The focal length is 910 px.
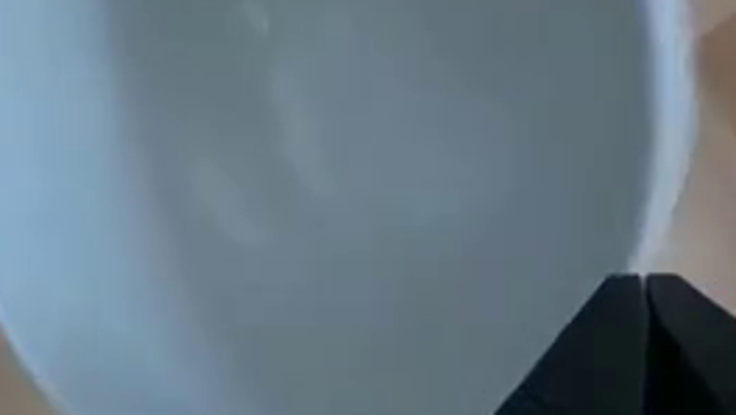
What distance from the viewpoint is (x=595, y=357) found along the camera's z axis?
0.079 meters

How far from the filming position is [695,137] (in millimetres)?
297

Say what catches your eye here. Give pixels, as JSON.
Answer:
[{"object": "white bowl", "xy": [299, 73]}]

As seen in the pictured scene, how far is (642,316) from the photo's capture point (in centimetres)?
8.8

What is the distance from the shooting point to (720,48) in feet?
0.950

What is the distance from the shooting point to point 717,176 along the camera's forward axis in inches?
11.74
